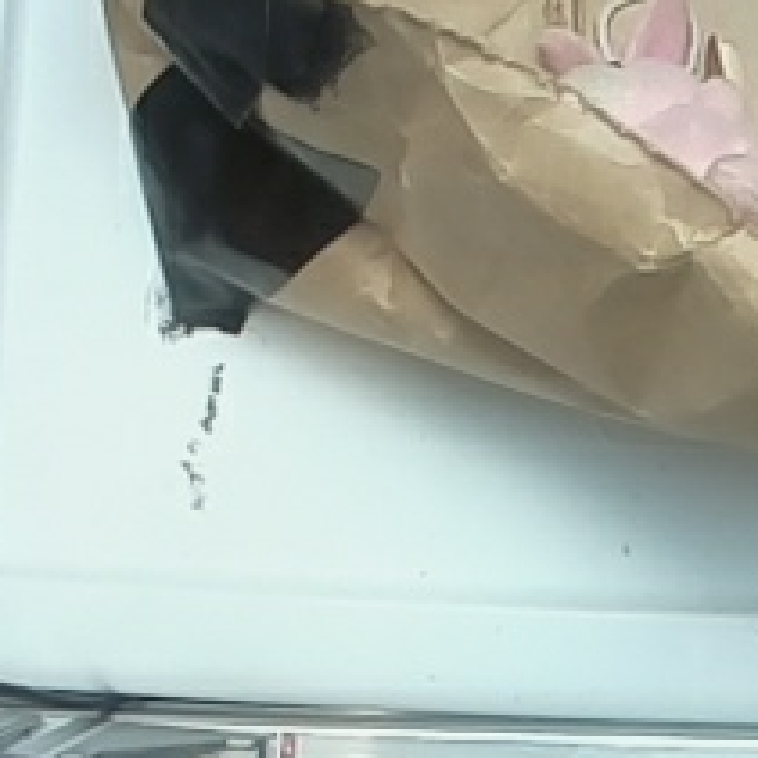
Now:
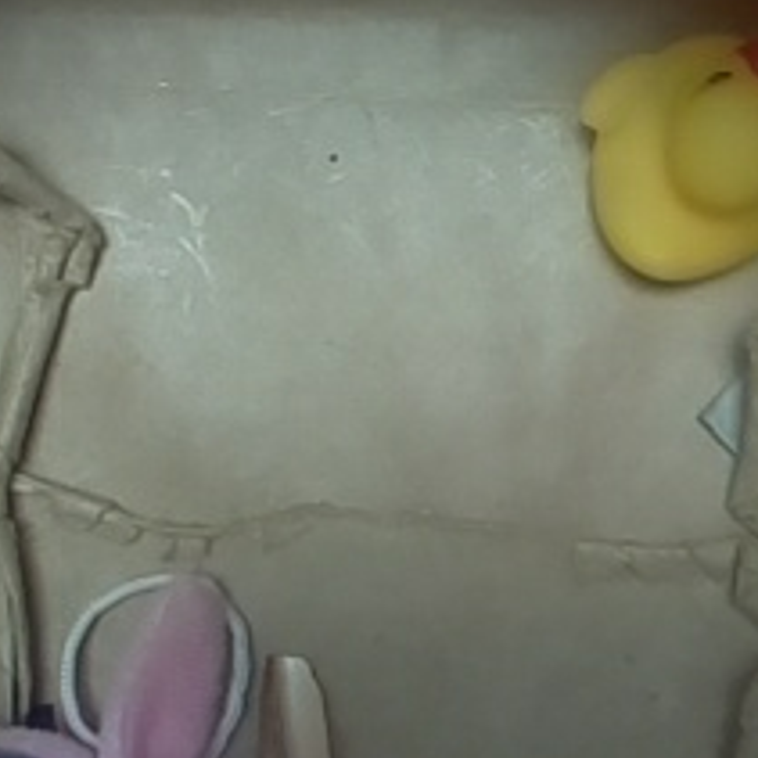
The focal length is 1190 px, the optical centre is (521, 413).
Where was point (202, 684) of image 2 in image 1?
[677, 39]
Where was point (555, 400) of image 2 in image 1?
out of view
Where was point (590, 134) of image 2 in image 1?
out of view
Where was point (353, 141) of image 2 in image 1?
out of view
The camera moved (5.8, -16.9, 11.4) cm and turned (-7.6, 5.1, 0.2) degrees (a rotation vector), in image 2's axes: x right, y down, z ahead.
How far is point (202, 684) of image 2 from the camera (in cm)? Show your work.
Match in image 1: (677, 39)
Lens distortion: small
Corrected for the turn = (677, 39) rotated by (7.6, -5.1, -0.2) degrees = (574, -140)
Disparity in y = -140 − 684 = -824 px
Pixels from centre = -140 − 413 = -553 px
Depth = (focal length × move down − pixels from centre × move ahead) ÷ disparity = (1190 × (-16.9) − (-553) × 11.4) ÷ (-824) = (-20111 − (-6304.2)) ÷ (-824) = -13806.8 ÷ (-824) = 16.8 cm
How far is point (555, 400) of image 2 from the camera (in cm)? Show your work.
Match in image 1: out of view, so can't triangulate
Depth ≈ 17.3 cm
